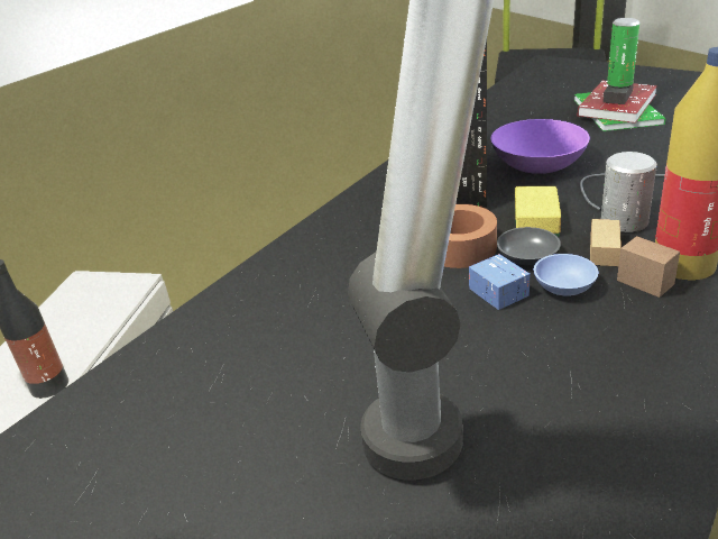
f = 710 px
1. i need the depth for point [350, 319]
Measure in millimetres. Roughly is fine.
985 mm
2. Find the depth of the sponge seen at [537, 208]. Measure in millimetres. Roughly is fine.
1119 mm
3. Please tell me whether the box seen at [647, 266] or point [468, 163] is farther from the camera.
point [468, 163]
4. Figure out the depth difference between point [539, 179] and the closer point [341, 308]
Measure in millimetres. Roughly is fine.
279 mm
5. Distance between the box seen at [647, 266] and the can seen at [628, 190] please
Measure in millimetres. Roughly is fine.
162 mm
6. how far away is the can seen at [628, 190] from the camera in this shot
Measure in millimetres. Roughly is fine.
1058 mm
